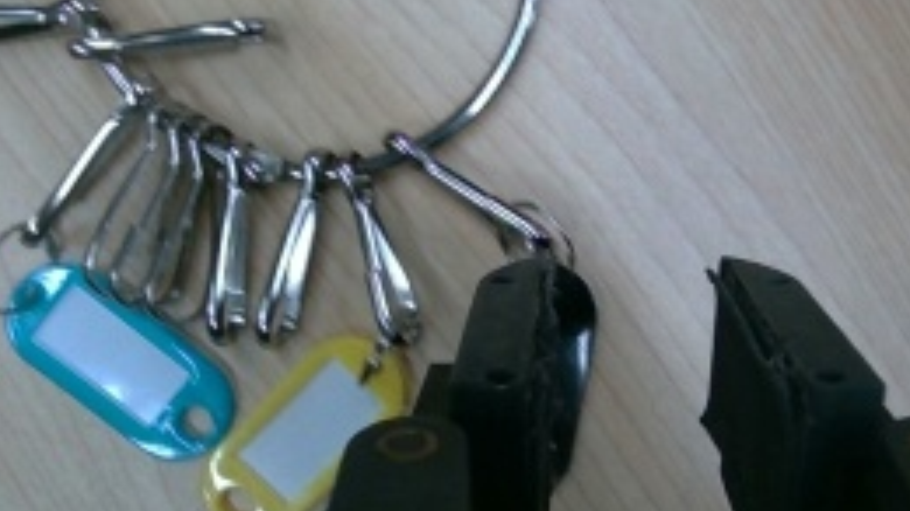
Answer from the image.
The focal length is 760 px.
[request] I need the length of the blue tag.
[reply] 4.7 centimetres
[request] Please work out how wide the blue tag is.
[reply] 2.0 centimetres
